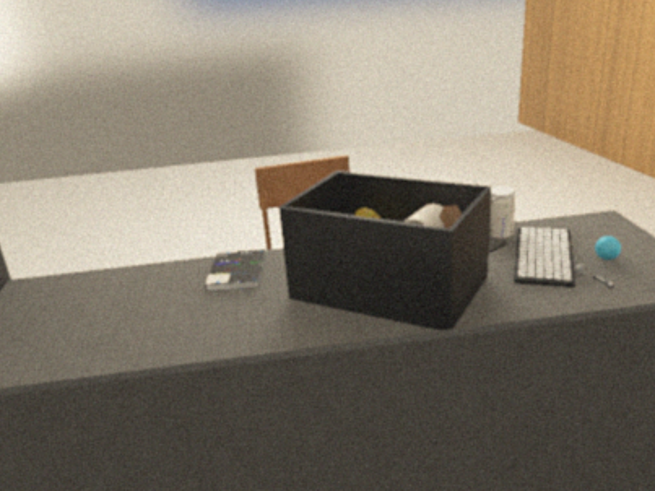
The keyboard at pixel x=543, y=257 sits 4.9 feet from the camera.
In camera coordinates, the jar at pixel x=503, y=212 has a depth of 5.2 feet.
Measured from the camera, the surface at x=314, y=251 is 4.4 feet away.
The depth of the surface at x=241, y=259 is 5.2 feet.
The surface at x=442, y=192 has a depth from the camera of 4.6 feet.
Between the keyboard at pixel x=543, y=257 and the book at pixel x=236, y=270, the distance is 2.4 feet.
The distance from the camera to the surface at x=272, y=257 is 5.3 feet.
